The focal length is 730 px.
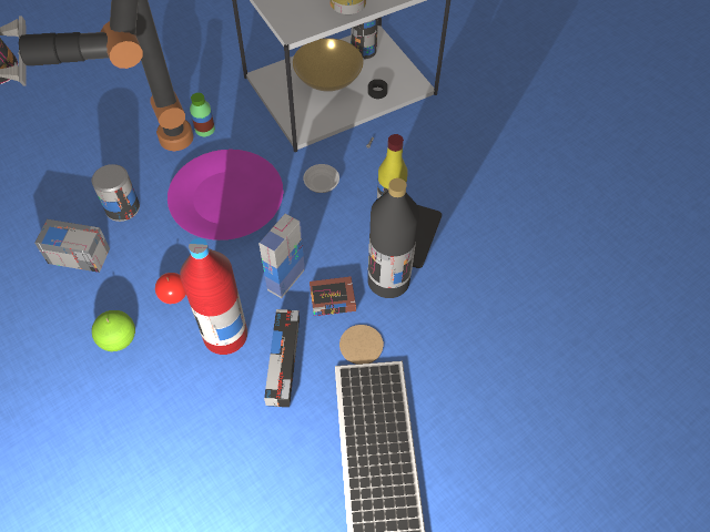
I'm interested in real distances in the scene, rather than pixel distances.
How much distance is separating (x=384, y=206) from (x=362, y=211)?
33.0 centimetres

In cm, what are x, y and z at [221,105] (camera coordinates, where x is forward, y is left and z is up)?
(176.4, 32.5, 39.0)

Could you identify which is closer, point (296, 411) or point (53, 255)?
point (296, 411)

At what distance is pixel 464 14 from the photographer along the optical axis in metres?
1.954

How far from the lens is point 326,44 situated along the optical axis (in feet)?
5.933

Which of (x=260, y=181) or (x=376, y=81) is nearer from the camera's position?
(x=260, y=181)

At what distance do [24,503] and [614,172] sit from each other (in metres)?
1.382

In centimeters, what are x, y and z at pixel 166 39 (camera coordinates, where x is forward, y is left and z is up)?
(189.0, 49.0, 59.1)

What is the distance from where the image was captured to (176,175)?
1620mm

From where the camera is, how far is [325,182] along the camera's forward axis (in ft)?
5.359

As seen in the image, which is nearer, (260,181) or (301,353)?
(301,353)

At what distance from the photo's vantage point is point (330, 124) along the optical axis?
171.6 centimetres

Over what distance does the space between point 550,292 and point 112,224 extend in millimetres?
941

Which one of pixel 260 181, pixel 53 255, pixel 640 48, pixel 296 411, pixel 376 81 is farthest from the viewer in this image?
pixel 640 48

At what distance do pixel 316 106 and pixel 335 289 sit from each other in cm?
52.2

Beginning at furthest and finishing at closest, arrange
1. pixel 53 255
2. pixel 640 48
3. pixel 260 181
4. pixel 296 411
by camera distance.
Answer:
pixel 640 48 → pixel 260 181 → pixel 53 255 → pixel 296 411

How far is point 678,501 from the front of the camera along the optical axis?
1.263 m

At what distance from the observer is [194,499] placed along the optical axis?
1257 mm

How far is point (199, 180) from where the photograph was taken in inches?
64.18

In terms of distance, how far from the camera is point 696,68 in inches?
72.89

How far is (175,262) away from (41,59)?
1.515ft

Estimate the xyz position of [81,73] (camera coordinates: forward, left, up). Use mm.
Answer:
(1819, 685, 482)

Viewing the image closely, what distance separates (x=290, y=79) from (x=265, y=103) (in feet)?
0.882
